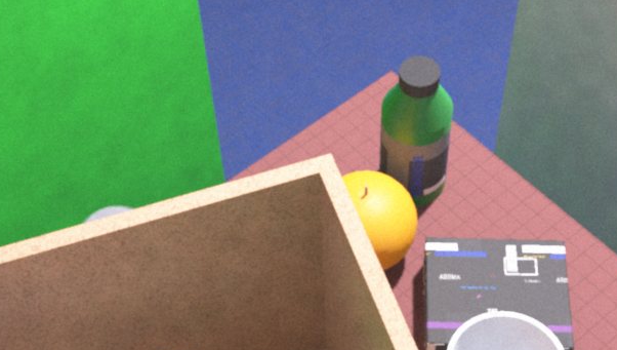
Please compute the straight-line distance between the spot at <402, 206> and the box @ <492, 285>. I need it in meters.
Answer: 0.087 meters
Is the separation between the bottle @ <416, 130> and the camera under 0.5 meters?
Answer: no
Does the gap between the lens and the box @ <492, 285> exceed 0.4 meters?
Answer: yes
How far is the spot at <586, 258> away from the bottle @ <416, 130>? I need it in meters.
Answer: 0.172 meters
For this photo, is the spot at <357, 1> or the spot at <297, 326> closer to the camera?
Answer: the spot at <297, 326>
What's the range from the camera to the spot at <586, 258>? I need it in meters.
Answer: 0.890 meters
